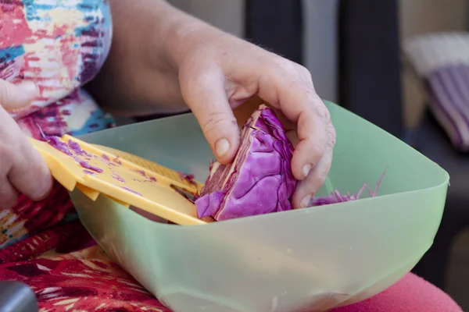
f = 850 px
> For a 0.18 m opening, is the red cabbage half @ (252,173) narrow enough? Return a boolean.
True
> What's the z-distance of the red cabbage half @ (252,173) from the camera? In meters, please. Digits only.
0.656
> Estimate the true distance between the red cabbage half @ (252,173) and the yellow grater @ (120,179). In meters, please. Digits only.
0.101
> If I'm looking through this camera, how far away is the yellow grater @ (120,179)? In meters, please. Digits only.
0.652
